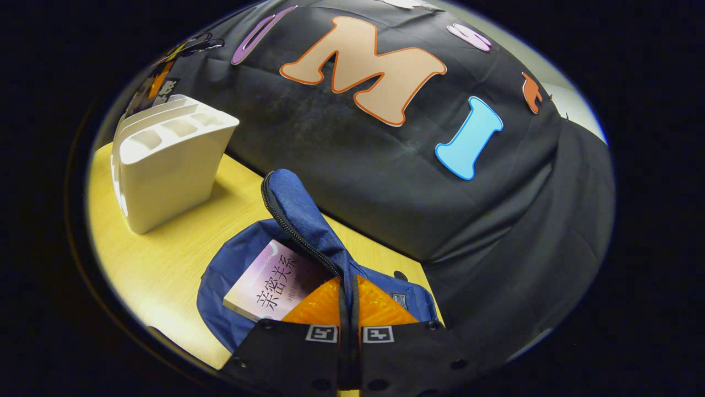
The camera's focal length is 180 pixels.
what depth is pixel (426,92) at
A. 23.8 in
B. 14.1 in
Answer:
B
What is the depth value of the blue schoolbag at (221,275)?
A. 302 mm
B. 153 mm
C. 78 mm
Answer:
B
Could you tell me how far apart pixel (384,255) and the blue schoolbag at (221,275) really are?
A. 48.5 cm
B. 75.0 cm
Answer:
A
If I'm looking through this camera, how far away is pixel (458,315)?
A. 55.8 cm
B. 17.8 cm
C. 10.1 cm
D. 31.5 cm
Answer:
A
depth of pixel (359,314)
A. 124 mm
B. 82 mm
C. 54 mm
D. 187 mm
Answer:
B
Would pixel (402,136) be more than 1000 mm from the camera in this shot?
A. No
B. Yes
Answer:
A
